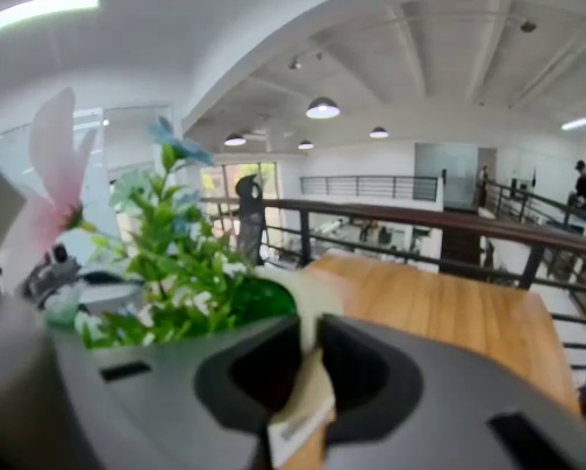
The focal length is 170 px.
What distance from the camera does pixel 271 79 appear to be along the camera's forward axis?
3.33 meters

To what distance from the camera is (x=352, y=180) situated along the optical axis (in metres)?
6.55

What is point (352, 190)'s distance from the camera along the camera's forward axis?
21.874 ft

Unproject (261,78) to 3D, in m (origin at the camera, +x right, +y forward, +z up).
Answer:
(-0.833, 3.189, 3.596)

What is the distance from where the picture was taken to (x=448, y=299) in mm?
442

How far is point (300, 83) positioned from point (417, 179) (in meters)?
4.91

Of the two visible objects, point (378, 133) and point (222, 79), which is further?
point (378, 133)

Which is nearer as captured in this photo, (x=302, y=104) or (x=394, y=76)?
(x=394, y=76)

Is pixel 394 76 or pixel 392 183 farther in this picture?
pixel 392 183

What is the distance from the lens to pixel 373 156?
5794 millimetres

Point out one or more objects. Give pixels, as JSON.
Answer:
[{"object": "tan strip", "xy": [309, 389]}]

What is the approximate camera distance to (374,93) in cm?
386.8

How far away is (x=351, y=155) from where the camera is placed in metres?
6.33

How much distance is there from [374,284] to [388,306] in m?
0.12

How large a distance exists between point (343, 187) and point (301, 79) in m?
4.40

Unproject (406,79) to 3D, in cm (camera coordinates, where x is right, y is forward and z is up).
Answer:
(286.6, 300.8, 409.7)

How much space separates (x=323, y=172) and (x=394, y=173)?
3.03 m

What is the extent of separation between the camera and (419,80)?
2.78m
